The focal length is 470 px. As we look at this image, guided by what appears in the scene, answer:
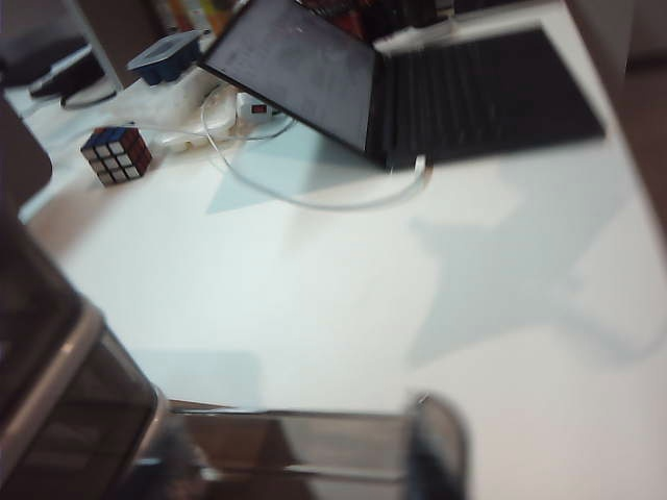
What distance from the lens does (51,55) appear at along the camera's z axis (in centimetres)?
127.9

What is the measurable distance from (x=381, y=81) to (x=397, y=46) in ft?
0.508

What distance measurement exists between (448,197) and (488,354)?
18.9 centimetres

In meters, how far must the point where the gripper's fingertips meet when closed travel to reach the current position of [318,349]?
0.272

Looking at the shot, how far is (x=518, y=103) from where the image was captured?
21.52 inches

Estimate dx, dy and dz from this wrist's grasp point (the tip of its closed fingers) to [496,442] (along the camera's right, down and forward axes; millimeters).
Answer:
(101, 76, 189)

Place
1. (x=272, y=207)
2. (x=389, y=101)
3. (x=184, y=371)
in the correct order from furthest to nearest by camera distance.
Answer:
(x=389, y=101) → (x=272, y=207) → (x=184, y=371)

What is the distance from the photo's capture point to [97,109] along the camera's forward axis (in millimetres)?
928

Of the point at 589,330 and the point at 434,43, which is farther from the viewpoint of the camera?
the point at 434,43

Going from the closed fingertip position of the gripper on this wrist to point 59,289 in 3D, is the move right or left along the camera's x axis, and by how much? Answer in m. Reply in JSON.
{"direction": "left", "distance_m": 0.072}

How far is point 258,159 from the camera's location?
0.623m

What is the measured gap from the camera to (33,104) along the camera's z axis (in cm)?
105.5

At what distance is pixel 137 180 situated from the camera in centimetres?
65.6

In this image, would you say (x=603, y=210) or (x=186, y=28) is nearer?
(x=603, y=210)

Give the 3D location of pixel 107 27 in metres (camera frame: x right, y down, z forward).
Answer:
(-0.365, -0.349, 0.740)

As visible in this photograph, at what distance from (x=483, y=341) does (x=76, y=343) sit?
269 mm

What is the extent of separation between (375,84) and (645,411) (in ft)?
1.670

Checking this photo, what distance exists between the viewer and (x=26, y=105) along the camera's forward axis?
1059 millimetres

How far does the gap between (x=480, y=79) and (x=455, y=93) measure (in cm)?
4.2

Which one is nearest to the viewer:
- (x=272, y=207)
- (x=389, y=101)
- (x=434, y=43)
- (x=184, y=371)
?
(x=184, y=371)

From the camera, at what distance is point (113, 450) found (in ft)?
0.514

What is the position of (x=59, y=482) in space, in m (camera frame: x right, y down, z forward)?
(-0.082, 0.067, 0.137)

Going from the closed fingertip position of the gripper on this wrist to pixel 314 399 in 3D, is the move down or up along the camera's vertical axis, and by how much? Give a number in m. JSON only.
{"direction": "down", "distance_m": 0.066}

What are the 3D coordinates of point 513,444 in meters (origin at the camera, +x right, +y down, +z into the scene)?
(0.101, 0.114, 0.281)

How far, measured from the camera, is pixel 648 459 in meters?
0.258

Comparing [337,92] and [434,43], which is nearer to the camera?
[337,92]

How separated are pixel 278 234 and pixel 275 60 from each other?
215 mm
